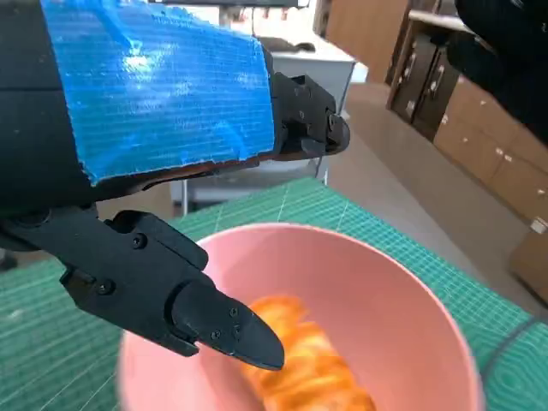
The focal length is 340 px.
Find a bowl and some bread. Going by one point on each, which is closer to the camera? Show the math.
Bowl: at (377, 291), depth ≈ 25.3 cm
Bread: at (309, 370), depth ≈ 20.7 cm
Compare the depths: 20.7 < 25.3
Answer: bread
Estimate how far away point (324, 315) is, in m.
0.27
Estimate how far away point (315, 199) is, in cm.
49.2
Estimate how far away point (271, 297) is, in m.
0.27
